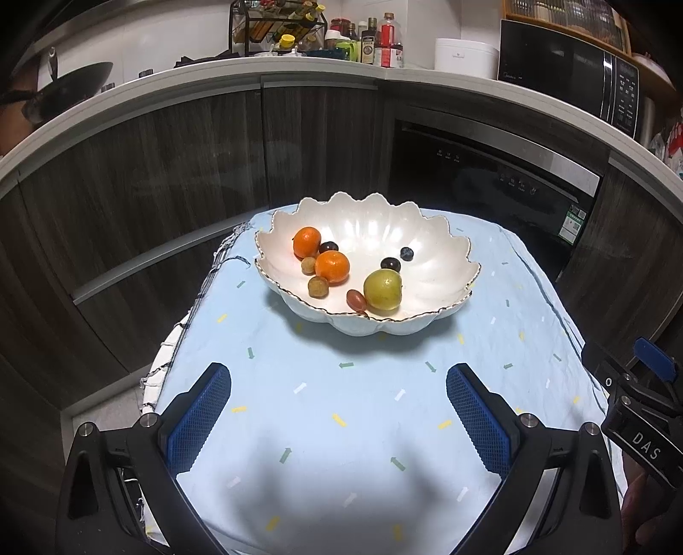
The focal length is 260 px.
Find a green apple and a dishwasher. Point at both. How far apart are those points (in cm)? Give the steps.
Green apple: at (383, 289), depth ≈ 28.4 cm
Dishwasher: at (490, 179), depth ≈ 51.3 cm
Gap in the image plane ≈ 41.8 cm
Depth gap = 51.3 − 28.4 = 22.9 cm
Distance = √(gap in the image plane² + depth gap²) = √(41.8² + 22.9²) = 47.7 cm
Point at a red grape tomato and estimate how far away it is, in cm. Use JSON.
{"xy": [356, 299], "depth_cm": 30.4}
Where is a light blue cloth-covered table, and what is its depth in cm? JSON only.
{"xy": [341, 405], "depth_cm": 22.7}
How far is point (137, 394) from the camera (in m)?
0.63
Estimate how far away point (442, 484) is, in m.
0.16
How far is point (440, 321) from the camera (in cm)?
30.7
